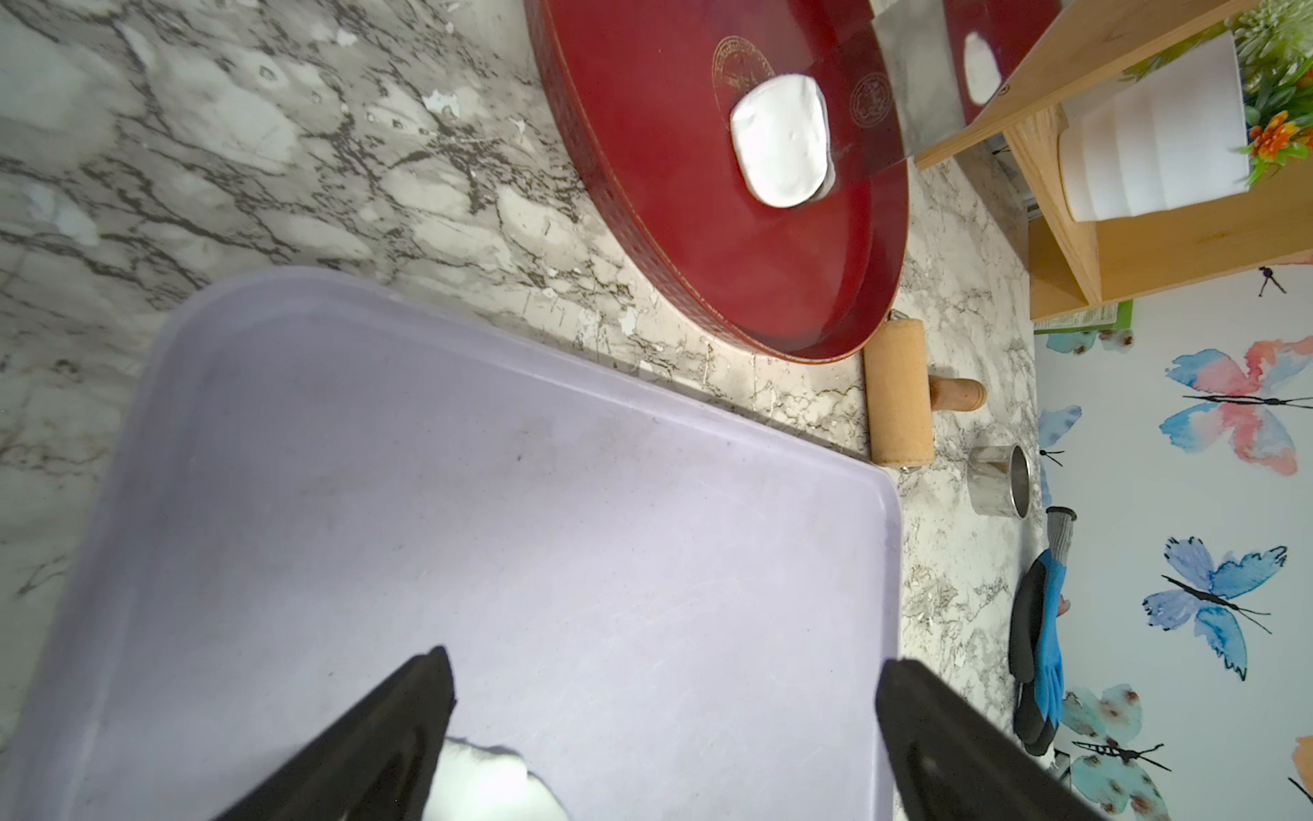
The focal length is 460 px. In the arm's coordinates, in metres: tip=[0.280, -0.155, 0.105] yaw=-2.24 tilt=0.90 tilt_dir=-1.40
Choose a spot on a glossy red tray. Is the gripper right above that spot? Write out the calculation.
Glossy red tray: pixel (786, 280)
Where the gripper would land: (499, 601)
Error right in the image ≈ 0.166 m
Error up in the image ≈ 0.157 m
Image right, in the arm's axes = (cos(yaw), sin(yaw)) = (cos(-2.24), sin(-2.24)) = (-0.620, -0.784)
Image up, in the arm's axes = (-sin(yaw), cos(yaw)) = (0.784, -0.620)
Move = error right × image right + error up × image up = 0.166 × (-0.620, -0.784) + 0.157 × (0.784, -0.620) = (0.020, -0.227) m
Target = tip + move = (0.280, -0.155) + (0.020, -0.227) = (0.300, -0.382) m
Length of the move = √(0.020² + (-0.227)²) = 0.228 m
Lined up (within 0.02 m)? 0.228 ≥ 0.02, so no
